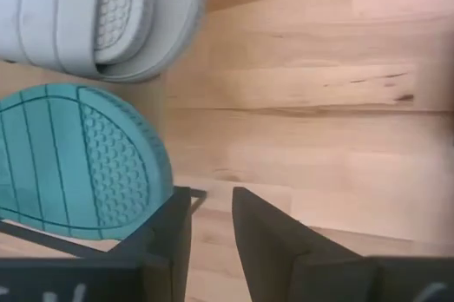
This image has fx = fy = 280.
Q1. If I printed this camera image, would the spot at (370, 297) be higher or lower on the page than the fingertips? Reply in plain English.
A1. The spot at (370, 297) is lower in the camera image.

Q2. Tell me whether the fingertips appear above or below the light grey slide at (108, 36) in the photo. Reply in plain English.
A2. The fingertips appear below the light grey slide at (108, 36) in the photo.

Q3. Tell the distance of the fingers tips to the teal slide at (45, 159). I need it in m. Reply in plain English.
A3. The teal slide at (45, 159) sits 0.134m from the gripper's fingertips.

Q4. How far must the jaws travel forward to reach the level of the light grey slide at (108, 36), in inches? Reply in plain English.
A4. The forward distance from the fingertips along the gripper's axis to the light grey slide at (108, 36) is 4.0in.

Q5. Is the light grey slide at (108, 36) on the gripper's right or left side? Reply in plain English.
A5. The lateral correction needed for the light grey slide at (108, 36) is to the left.

